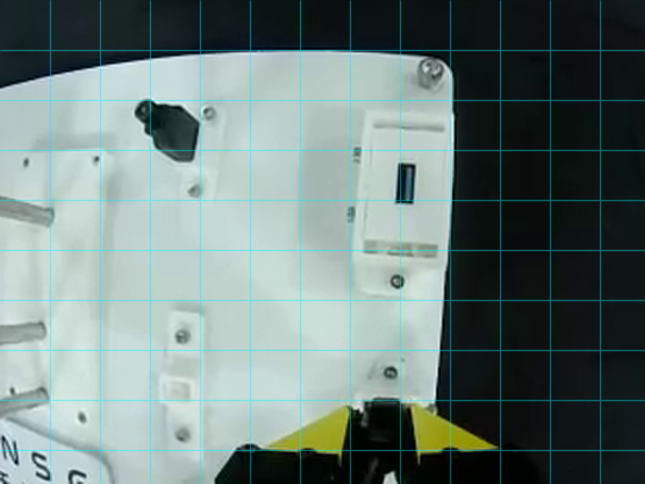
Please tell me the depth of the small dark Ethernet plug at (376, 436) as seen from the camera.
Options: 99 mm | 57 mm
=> 99 mm
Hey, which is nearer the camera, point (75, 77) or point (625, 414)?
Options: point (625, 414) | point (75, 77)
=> point (625, 414)
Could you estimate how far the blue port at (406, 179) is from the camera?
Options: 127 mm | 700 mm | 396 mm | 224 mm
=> 127 mm
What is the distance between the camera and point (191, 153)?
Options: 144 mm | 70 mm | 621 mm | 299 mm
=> 144 mm
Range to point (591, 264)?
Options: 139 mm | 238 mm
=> 139 mm
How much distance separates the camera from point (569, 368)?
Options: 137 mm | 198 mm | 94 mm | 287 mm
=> 137 mm
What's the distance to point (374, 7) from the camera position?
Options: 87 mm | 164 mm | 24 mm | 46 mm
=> 164 mm
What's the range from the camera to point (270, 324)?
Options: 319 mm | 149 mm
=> 149 mm
